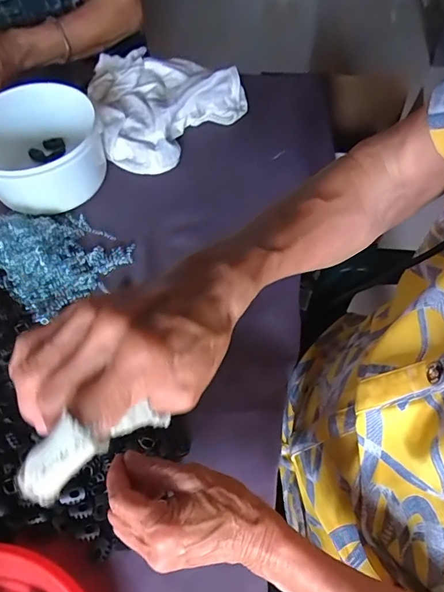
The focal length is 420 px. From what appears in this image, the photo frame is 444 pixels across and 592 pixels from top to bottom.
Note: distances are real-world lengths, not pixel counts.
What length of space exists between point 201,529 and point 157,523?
28 mm

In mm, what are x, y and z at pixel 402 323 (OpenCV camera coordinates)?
(134, 22, 317)

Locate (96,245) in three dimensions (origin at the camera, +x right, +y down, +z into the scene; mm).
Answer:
(-151, -58, 519)

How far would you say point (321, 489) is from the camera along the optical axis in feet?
1.153

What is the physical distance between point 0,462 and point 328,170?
1.220 feet

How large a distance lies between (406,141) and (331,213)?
7.3 cm

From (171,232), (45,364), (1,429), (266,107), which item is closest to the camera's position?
(45,364)

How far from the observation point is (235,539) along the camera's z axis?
0.841ft

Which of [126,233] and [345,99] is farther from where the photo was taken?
[345,99]

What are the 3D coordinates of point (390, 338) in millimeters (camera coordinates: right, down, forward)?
(129, 34, 327)

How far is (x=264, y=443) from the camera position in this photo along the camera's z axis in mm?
390

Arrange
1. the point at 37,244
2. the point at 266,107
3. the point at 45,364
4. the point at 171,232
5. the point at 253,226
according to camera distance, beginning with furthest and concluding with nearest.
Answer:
the point at 266,107 → the point at 171,232 → the point at 37,244 → the point at 253,226 → the point at 45,364

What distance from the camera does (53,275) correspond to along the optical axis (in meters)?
0.478

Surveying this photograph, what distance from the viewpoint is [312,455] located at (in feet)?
1.216

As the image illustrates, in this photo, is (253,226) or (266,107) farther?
(266,107)

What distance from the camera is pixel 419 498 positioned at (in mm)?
288

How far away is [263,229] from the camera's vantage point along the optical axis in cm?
28.9

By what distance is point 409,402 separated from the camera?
0.290m

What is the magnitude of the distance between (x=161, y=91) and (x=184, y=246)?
0.257 meters

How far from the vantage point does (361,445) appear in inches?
12.48

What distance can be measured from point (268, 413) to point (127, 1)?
66.1 centimetres

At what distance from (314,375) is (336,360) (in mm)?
29

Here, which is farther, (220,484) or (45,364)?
(220,484)
